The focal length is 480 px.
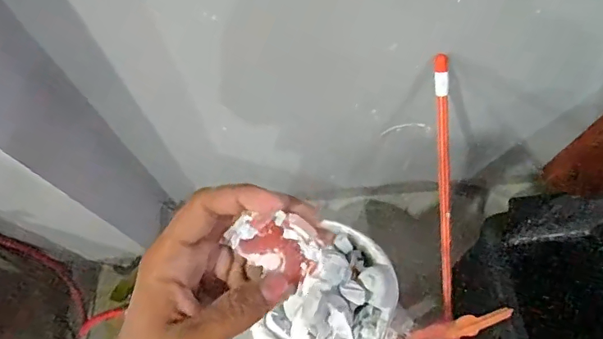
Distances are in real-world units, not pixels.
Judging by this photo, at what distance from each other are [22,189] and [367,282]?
0.680m

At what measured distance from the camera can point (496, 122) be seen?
1.177 meters

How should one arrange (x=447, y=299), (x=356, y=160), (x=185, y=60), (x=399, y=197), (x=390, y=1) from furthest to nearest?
(x=399, y=197) → (x=356, y=160) → (x=447, y=299) → (x=185, y=60) → (x=390, y=1)

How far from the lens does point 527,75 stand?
42.67 inches

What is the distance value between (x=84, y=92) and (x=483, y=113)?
0.877 metres

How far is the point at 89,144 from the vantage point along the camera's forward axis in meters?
0.917

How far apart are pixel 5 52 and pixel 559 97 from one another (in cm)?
108.5

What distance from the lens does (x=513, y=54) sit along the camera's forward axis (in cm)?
106.7

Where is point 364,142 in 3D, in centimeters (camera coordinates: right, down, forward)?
(14.7, -6.4, 112.5)

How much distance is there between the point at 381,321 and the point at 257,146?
464 millimetres

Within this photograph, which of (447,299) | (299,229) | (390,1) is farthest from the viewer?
(447,299)

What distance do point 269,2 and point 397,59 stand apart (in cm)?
25.7

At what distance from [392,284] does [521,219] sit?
30.4cm

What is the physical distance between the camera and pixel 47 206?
918 millimetres

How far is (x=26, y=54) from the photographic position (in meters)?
0.755

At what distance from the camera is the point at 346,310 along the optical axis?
3.389ft

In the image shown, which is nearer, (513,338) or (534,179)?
(513,338)

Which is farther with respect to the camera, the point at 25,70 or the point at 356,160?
the point at 356,160

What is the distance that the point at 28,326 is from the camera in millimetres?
1029

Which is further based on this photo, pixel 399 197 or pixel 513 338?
pixel 399 197

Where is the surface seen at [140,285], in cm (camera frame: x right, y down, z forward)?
(-9.1, 6.6, 27.7)

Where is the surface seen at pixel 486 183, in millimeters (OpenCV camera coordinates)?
(553, 43, 1441)

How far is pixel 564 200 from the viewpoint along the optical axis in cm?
98.7
